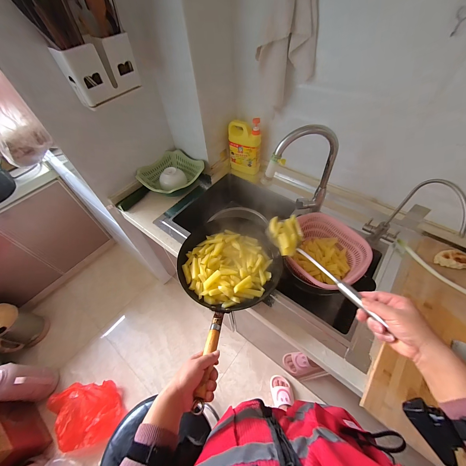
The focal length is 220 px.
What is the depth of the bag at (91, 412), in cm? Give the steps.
Edge pixels: (54, 425), (125, 407)
True span ≈ 36.8 cm
Span in the image = √((125 - 54)² + (425 - 407)²) = 73 px
Distance from the camera = focal length · true span / span in the image = 220 · 36.8 / 73 = 110.9 cm
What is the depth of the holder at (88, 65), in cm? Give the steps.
Edge pixels: (60, 70), (131, 48)
True span ≈ 22.2 cm
Span in the image = √((131 - 60)² + (70 - 48)²) = 74 px
Distance from the camera = focal length · true span / span in the image = 220 · 22.2 / 74 = 66.0 cm
